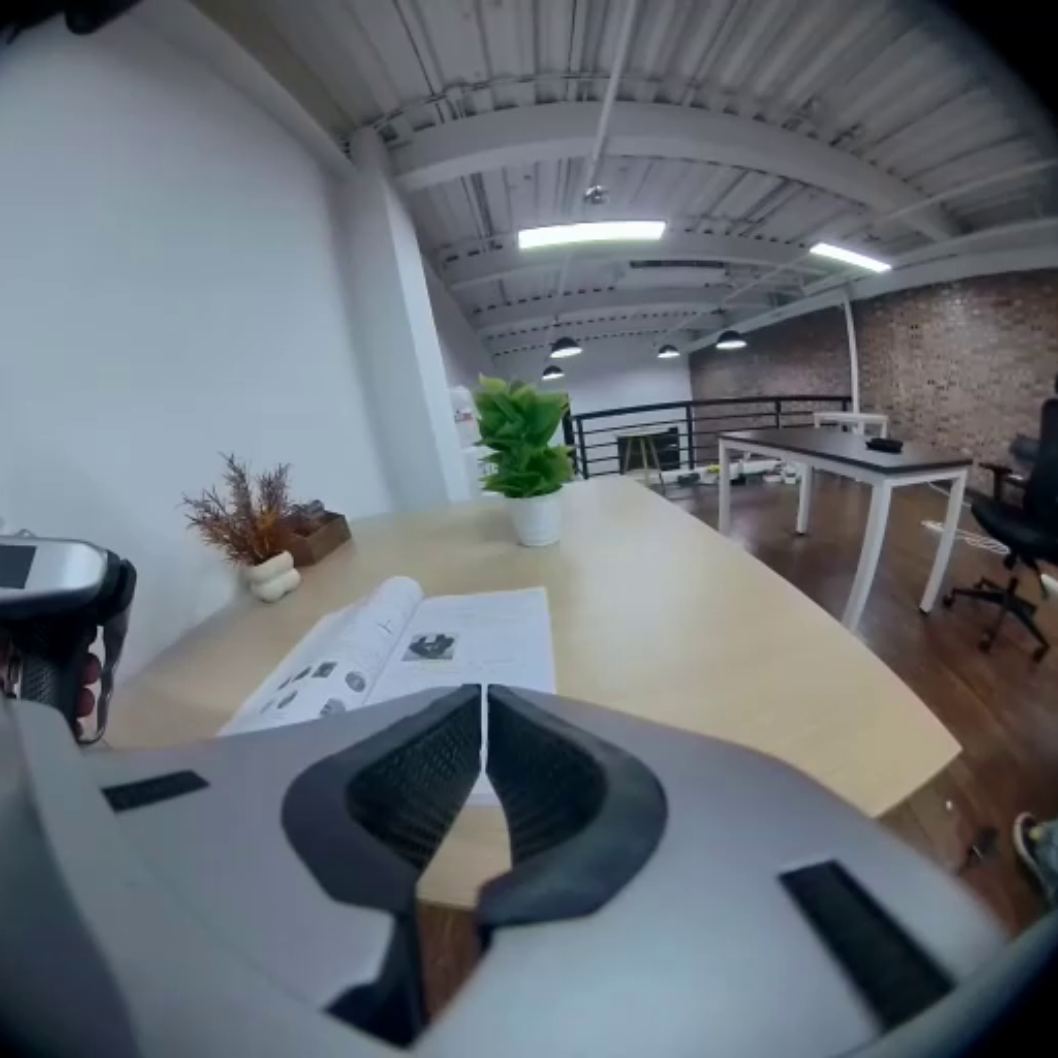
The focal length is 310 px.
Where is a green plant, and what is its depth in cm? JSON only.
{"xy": [519, 416], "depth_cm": 46.1}
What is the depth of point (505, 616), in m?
0.36
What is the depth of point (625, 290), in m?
3.98
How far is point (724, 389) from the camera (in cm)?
424.4
